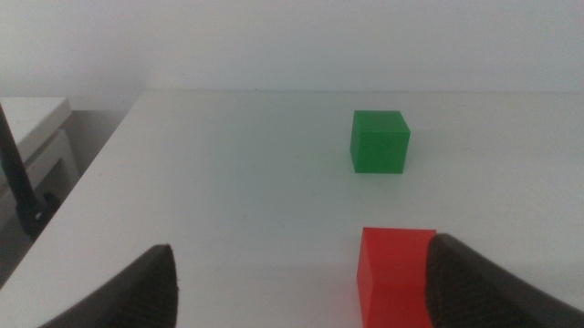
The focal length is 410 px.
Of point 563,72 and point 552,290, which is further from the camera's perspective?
point 563,72

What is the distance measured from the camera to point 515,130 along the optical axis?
0.550 m

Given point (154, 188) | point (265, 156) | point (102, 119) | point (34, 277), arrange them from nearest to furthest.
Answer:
1. point (34, 277)
2. point (154, 188)
3. point (265, 156)
4. point (102, 119)

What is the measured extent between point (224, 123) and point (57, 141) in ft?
0.816

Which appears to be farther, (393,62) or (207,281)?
(393,62)

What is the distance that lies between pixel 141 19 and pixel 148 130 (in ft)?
0.555

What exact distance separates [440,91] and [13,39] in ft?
2.084

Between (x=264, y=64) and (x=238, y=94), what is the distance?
0.063m

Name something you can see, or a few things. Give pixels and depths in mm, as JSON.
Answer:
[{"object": "dark pole", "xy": [18, 173], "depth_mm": 442}, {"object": "green cube", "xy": [380, 140], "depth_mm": 434}, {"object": "red cube", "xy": [392, 274], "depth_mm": 247}]

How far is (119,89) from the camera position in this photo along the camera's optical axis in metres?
0.637

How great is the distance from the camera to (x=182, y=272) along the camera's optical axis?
32.8 cm

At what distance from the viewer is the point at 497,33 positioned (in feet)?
1.939

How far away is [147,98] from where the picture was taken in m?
0.623

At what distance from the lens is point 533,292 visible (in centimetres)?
8.3

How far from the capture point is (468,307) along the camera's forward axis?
0.307 feet

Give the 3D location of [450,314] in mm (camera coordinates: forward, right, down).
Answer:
(103, 39, 38)

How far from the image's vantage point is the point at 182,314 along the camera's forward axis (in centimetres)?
29.4

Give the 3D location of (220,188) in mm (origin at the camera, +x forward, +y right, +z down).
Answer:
(425, -73, 25)
